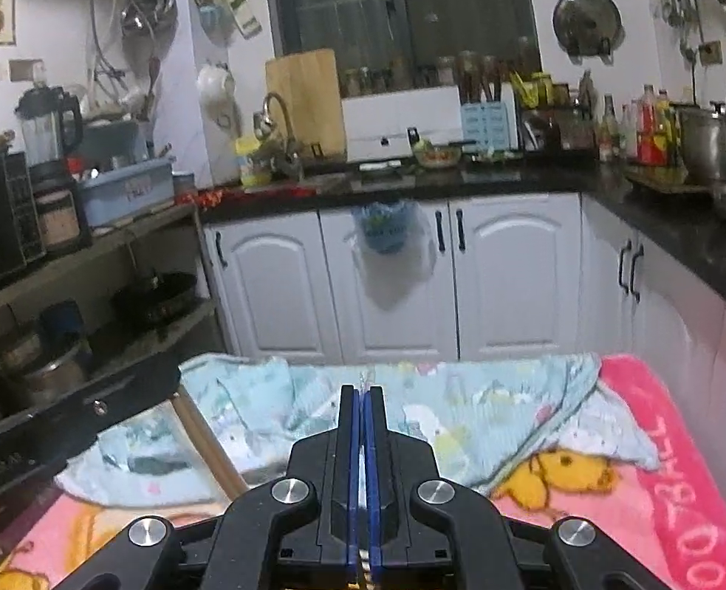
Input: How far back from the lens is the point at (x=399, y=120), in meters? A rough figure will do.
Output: 1.78 m
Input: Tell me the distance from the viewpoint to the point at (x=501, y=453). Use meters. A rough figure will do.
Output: 0.46 m
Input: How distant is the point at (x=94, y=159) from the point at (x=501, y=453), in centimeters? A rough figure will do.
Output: 136 cm
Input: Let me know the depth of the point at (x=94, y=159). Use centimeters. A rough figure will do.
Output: 119 cm
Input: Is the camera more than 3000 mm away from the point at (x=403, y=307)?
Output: No
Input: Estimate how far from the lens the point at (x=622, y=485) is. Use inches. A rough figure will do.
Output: 16 in
